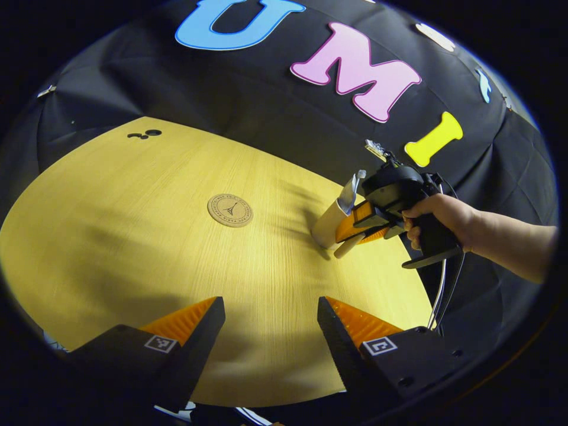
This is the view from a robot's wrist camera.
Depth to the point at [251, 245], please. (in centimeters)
about 32.1 cm
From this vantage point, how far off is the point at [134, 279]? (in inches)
about 6.8 in
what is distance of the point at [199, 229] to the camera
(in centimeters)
about 29.0 cm
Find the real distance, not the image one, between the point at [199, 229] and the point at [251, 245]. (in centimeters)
about 9.4 cm
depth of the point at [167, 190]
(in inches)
about 12.2 in
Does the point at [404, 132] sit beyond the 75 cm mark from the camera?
no
